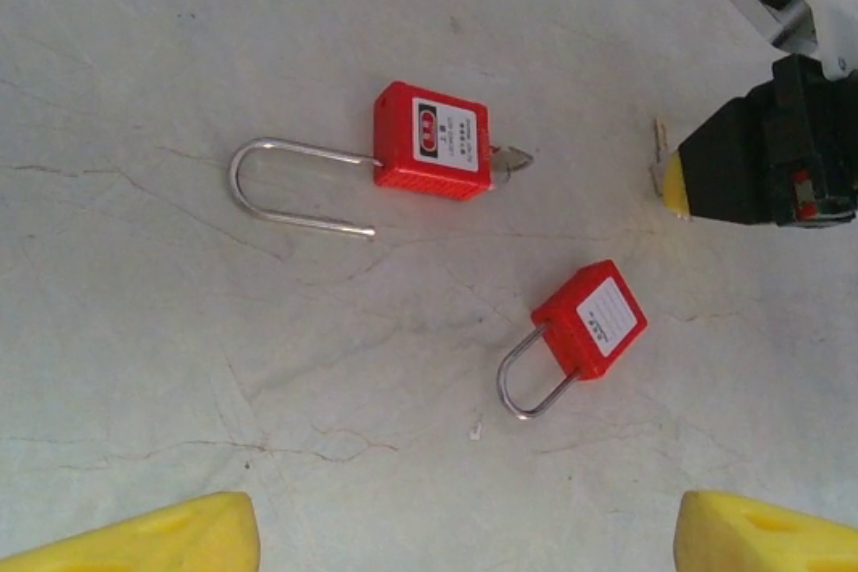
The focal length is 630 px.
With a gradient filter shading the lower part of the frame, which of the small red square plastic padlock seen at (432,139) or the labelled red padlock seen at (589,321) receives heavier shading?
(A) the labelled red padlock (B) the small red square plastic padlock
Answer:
A
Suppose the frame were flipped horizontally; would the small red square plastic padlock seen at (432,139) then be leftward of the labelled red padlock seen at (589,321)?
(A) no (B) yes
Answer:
A
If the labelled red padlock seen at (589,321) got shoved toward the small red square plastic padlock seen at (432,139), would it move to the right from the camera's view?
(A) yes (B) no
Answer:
B
